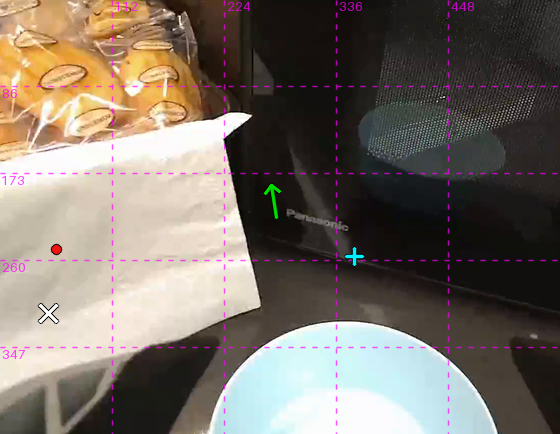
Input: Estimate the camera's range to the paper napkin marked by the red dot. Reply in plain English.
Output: 23.4 cm.
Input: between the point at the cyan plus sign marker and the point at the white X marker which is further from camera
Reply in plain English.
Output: The point at the cyan plus sign marker is deeper.
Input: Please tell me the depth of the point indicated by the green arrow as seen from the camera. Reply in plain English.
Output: I'd say 30.5 cm.
